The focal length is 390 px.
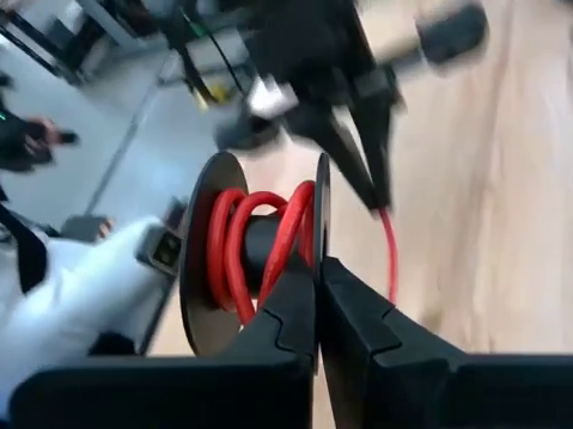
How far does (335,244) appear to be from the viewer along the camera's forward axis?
367 mm

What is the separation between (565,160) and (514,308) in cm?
12.3

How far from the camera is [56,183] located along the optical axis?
2628 millimetres

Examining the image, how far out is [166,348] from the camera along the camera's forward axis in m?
0.409

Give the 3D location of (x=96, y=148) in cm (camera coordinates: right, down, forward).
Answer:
(-129.1, -44.7, 256.8)

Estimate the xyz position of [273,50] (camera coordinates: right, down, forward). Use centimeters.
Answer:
(-0.7, -8.9, 20.9)

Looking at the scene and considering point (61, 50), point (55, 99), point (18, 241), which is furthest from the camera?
point (55, 99)

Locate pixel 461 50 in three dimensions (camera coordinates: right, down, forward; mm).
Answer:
(102, -96, 228)

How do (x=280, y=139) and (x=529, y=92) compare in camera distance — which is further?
(x=529, y=92)

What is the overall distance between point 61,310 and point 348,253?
441 millimetres

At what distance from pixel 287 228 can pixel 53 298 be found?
58.0 centimetres

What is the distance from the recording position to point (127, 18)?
2.864 m

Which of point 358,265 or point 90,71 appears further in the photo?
point 90,71

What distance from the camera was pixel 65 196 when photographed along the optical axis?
2.454 meters

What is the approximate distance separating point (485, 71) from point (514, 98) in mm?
47

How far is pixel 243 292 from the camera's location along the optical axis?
10.7cm

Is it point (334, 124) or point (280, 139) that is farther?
point (280, 139)

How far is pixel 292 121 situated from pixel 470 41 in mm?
112

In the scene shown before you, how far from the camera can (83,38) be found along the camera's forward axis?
10.150ft

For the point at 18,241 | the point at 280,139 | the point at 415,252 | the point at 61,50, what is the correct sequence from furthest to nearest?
the point at 61,50, the point at 18,241, the point at 415,252, the point at 280,139

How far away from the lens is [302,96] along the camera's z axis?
249 millimetres

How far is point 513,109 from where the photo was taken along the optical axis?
0.341m

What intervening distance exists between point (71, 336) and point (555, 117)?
0.637 meters
